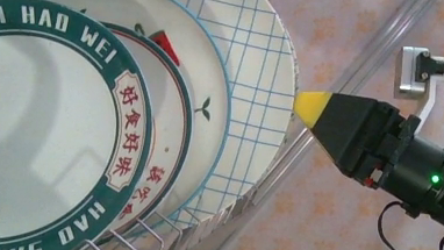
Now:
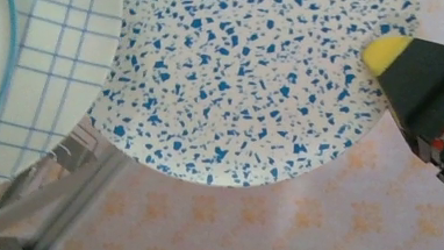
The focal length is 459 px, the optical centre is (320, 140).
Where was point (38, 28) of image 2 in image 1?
[237, 105]
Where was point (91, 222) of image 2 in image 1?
out of view
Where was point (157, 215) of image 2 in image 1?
out of view
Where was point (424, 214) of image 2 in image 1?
out of view
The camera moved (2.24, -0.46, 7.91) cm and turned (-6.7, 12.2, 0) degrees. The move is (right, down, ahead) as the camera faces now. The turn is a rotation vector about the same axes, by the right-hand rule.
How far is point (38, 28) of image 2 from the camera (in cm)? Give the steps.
In image 1: (237, 105)
Lens distortion: small
Without the rotation = (237, 105) rotated by (6.7, -12.2, 0) degrees = (128, 46)
Shift in x = 128 - 38 = 90 px
Pixels from centre = 128 - 320 = -192 px
Depth = (focal length * move right - pixels from centre * move ahead) / shift = (459 * 2.24 - (-192) * 7.91) / 90 = (1028.16 - (-1518.72)) / 90 = 2546.88 / 90 = 28.3 cm
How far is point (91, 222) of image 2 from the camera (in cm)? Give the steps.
In image 1: out of view, so can't triangulate
Depth ≈ 83.7 cm
